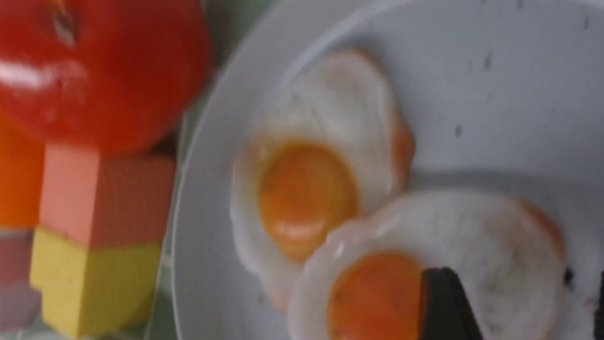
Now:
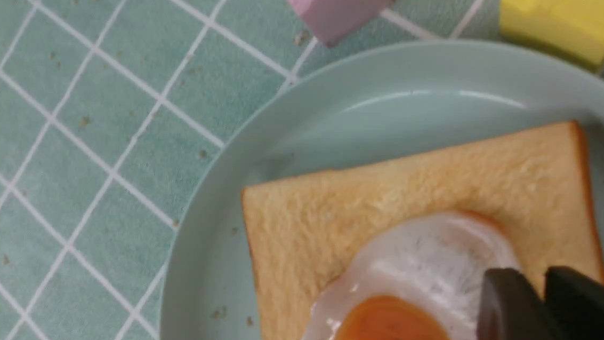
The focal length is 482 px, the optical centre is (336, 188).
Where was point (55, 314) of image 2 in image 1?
out of view
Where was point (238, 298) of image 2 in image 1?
out of view
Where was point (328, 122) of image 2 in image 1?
out of view
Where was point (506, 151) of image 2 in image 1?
out of view
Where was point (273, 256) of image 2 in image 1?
out of view
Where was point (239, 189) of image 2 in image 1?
out of view
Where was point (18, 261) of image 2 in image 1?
out of view
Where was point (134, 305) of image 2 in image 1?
out of view
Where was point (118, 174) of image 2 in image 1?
out of view
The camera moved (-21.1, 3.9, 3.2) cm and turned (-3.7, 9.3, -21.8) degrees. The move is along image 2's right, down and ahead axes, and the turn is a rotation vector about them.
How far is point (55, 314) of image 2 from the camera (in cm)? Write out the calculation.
Match in image 1: out of view, so can't triangulate
Estimated depth ≈ 22.7 cm
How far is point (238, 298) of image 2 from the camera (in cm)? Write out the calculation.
Match in image 1: out of view, so can't triangulate
Estimated depth ≈ 19.3 cm
